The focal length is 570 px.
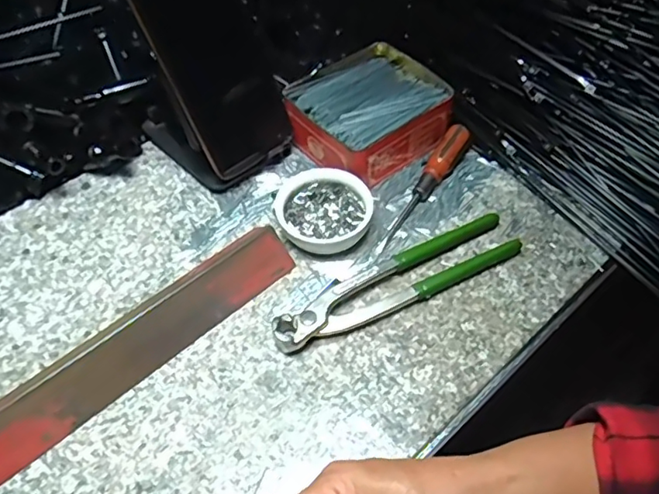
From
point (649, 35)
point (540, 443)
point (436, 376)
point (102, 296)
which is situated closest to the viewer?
point (540, 443)

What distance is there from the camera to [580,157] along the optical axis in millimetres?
480

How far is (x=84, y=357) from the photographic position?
0.375 m

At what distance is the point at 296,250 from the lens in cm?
44.5

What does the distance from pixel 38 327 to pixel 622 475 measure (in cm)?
38.0

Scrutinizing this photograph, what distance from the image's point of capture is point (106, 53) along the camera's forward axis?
0.514m

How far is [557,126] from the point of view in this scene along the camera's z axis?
0.495 m

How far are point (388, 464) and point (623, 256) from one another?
28.1 centimetres

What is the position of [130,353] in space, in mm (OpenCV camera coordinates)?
(-126, 70, 386)

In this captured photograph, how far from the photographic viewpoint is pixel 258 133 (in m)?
0.500

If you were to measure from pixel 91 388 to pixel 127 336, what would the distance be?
3.8 cm

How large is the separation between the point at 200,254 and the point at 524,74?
0.325 metres

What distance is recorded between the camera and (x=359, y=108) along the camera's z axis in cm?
49.6

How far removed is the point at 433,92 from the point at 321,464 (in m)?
0.326

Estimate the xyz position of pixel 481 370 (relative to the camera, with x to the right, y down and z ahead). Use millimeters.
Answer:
(105, 85, 380)

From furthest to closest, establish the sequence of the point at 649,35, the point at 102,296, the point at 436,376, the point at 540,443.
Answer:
the point at 649,35 → the point at 102,296 → the point at 436,376 → the point at 540,443

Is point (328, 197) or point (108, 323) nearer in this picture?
point (108, 323)

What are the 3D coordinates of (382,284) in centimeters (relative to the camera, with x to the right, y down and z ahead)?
(4.1, 2.9, 42.9)

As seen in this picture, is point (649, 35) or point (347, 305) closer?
point (347, 305)

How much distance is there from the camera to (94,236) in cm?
46.6

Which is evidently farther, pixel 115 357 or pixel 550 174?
pixel 550 174

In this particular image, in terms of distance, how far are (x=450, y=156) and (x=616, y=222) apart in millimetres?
149

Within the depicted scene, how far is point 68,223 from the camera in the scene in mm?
476
